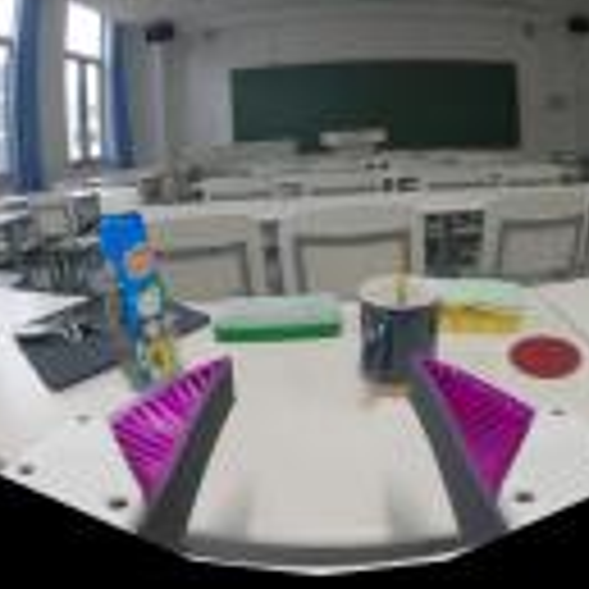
### Is the spot at [381, 335] located more distant from the camera compared to the spot at [15, 166]? Answer yes or no.
no

### Guess how far the spot at [563, 244] is from the lens. Tell me briefly.
4.0 ft.

### Which one is more distant from the lens: the spot at [531, 152] or the spot at [536, 349]? Answer in a sentence.
That would be the spot at [531, 152].

